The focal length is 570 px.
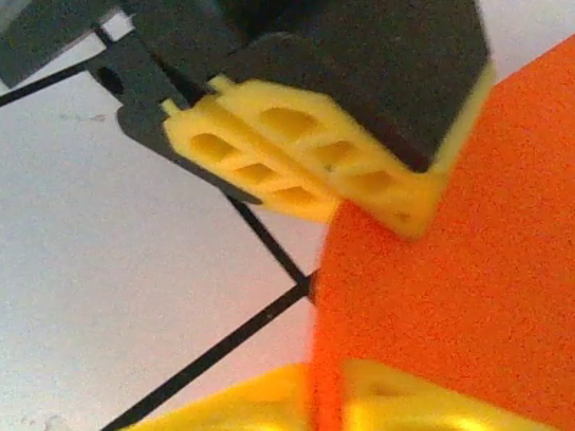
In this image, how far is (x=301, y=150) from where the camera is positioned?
103 millimetres

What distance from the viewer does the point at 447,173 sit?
0.099m

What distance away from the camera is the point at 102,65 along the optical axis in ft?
0.349

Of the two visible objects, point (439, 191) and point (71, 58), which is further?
point (71, 58)

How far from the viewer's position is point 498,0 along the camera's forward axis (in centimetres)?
23.2

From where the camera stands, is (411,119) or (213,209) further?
(213,209)

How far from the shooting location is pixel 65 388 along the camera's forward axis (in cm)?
14.1

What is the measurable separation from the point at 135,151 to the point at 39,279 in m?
0.046

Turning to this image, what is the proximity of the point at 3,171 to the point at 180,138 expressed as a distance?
0.077 metres

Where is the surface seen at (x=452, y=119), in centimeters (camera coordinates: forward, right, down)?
(10.0, 3.0, -1.7)

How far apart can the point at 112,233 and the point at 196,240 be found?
0.075 feet

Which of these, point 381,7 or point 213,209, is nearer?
point 381,7

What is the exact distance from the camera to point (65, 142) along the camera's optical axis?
0.557ft

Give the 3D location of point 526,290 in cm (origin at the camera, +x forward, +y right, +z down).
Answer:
(15.8, 6.7, 2.1)

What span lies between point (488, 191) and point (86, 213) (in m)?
0.112

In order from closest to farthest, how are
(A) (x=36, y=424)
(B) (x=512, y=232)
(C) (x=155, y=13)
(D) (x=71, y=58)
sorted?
(C) (x=155, y=13), (A) (x=36, y=424), (B) (x=512, y=232), (D) (x=71, y=58)

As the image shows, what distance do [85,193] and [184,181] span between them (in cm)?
2.8

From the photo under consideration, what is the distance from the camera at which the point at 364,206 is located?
0.119 meters

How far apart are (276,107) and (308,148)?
12mm

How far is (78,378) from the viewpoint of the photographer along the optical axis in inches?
5.60

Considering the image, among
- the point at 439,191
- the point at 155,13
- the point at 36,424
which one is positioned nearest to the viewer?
the point at 155,13

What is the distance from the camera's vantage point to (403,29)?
0.092m

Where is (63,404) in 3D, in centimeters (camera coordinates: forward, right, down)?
(13.9, -5.3, 4.5)
